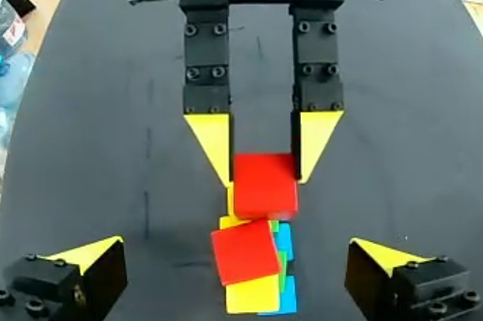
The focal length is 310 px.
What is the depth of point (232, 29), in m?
0.373
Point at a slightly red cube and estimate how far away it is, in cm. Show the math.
Pixel: (264, 175)
Edge pixels: (265, 153), (265, 218)
Size in pixels = 218 - 153 = 65 px
True size ≈ 3.3 cm
Depth = focal length * true size / size in pixels = 310 * 3.3 / 65 = 15.7 cm
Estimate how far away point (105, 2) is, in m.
0.442
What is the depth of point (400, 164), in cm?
27.3
